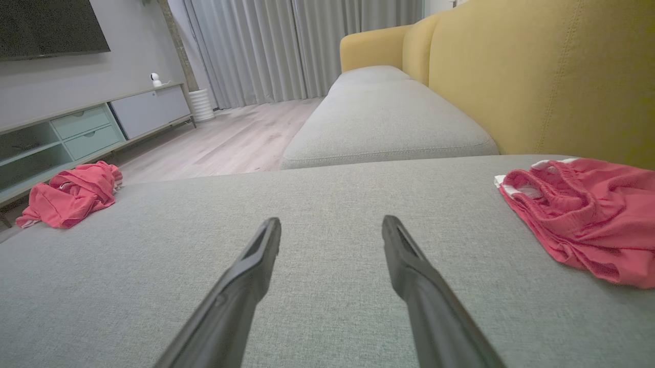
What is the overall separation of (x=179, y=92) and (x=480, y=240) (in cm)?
322.7

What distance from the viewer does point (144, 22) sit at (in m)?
2.595

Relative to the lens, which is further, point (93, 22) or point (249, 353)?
point (93, 22)

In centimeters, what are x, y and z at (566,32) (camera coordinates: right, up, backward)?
(41.2, 29.8, -40.6)

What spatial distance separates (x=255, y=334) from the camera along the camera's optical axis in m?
0.195

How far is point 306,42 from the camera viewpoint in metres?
3.267

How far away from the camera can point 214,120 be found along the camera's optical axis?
3144mm

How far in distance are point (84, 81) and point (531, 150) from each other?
307.8 cm

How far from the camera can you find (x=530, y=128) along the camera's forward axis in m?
0.510

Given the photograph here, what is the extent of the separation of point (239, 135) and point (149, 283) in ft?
7.447

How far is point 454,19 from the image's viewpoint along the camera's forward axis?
96.1 cm

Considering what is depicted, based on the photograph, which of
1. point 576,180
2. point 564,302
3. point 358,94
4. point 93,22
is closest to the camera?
point 564,302

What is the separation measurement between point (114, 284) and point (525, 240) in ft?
1.378

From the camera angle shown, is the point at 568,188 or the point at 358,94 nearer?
the point at 568,188

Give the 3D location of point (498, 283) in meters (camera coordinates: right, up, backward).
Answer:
(0.139, -0.064, -0.201)

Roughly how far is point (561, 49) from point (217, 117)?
3555 mm

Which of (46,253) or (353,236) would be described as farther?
(46,253)

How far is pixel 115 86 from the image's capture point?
7.583 ft

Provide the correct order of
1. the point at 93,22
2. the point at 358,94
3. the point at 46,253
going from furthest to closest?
the point at 93,22, the point at 358,94, the point at 46,253

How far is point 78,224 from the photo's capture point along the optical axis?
0.399 m

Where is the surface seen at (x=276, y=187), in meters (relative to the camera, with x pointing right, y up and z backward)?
(-0.081, 0.027, -0.396)

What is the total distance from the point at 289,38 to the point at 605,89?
3617 millimetres

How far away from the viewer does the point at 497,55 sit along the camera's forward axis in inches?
24.10
